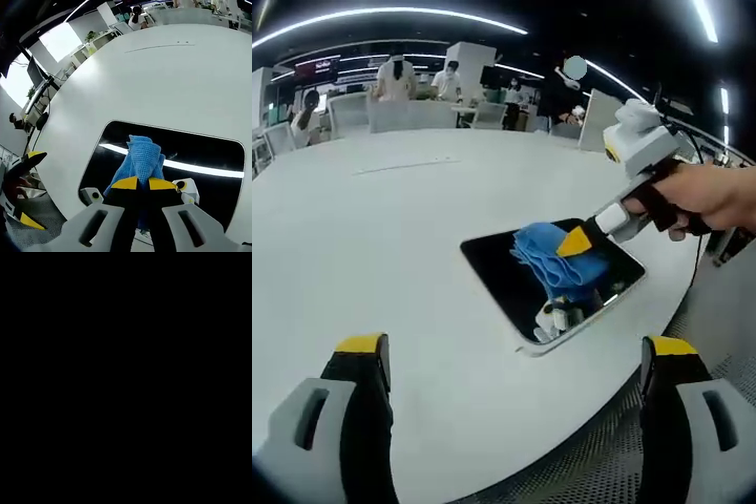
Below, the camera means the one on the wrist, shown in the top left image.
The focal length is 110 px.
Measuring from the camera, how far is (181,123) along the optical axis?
145 millimetres

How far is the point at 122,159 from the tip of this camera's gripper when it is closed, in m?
0.04

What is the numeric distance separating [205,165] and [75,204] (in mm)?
221

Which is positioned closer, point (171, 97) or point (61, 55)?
point (171, 97)

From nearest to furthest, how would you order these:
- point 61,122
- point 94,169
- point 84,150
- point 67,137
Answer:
point 94,169 → point 84,150 → point 67,137 → point 61,122

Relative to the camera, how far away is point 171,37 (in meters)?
0.36

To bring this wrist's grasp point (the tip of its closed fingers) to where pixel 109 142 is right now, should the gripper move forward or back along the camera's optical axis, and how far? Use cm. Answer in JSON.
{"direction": "forward", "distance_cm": 5.7}

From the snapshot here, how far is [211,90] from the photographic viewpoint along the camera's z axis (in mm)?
145

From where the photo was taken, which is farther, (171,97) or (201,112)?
(171,97)

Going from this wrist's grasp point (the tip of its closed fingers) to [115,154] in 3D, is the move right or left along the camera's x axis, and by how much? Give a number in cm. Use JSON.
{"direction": "left", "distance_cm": 4.0}

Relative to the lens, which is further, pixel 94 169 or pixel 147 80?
pixel 147 80

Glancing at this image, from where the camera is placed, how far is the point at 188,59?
21.8cm

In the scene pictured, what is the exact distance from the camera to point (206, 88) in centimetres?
15.2

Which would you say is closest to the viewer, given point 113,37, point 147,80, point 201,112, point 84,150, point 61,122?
point 201,112

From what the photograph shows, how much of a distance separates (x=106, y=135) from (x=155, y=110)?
9.5 centimetres

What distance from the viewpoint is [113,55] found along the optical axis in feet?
1.49

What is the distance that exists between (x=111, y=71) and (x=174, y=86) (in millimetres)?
241

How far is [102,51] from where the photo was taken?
2.111ft

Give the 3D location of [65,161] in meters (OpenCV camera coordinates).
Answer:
(-0.140, 0.081, 0.217)

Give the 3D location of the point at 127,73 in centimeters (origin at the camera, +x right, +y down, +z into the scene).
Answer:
(0.1, -14.9, 28.7)

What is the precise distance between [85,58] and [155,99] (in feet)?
15.14

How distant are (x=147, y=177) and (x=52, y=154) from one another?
29.1cm

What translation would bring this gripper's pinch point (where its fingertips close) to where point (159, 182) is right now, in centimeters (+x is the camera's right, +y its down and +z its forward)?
(0.5, -0.7, -4.0)

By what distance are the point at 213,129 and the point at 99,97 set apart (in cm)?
26.4

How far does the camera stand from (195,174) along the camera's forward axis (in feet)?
0.33

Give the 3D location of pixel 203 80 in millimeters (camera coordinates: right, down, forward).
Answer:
(150, -93, 164)

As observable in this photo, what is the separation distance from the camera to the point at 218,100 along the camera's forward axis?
13.1 centimetres
